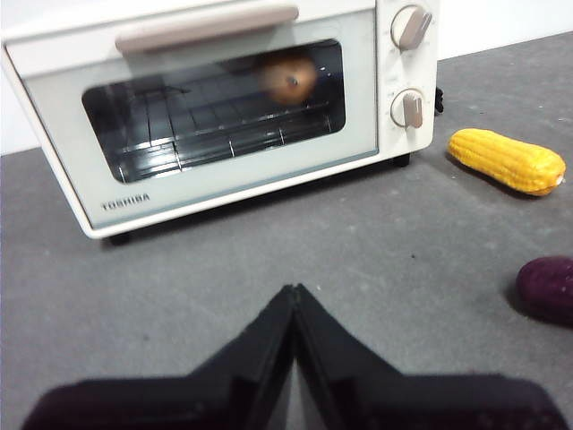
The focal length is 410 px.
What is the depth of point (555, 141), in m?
0.473
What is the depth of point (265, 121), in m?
0.377
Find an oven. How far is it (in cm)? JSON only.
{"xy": [225, 171], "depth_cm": 38.6}
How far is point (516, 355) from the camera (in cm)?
25.0
